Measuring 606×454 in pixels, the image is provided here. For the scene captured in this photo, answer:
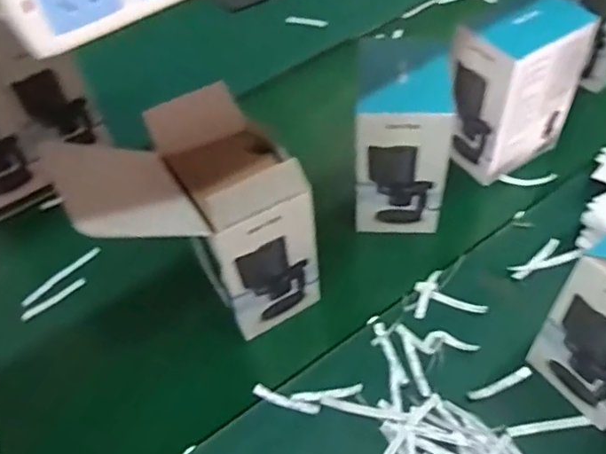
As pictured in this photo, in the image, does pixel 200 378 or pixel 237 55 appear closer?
pixel 200 378

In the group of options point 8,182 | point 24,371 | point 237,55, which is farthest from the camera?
point 237,55

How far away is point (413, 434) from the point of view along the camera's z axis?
2.230 feet

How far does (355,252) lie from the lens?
1114 mm

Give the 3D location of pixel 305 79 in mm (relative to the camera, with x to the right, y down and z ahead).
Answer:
(5, -282, 1130)

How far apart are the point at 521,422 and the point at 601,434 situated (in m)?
0.093

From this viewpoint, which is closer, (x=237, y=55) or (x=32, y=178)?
(x=32, y=178)

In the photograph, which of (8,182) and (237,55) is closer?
(8,182)

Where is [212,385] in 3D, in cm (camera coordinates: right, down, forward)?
(-16.6, 29.0, 107.8)

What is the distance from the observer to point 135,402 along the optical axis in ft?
3.313

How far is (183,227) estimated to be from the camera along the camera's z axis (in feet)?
1.960

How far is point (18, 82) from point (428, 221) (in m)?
0.628

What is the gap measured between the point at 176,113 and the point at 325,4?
0.731 m

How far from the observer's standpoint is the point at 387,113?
2.347ft

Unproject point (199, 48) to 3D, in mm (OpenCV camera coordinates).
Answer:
(-202, -348, 1154)

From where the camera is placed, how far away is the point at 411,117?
71.6 cm

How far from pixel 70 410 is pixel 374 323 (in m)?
0.516

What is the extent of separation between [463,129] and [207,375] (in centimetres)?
61.7

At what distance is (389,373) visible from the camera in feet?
2.407

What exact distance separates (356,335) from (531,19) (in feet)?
1.585

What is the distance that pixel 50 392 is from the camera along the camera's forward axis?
901mm

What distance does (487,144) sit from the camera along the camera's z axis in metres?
0.868

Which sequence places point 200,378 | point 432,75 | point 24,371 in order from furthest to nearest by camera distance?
point 200,378 → point 24,371 → point 432,75
